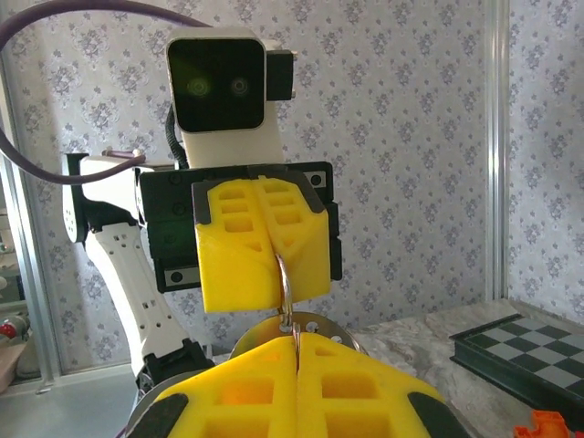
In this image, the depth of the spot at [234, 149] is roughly 19 centimetres.
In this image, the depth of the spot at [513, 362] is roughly 53 centimetres.
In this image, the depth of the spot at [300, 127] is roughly 76 centimetres.
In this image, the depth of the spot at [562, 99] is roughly 72 centimetres.
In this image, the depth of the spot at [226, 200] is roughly 15 centimetres.
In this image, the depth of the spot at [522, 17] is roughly 79 centimetres.
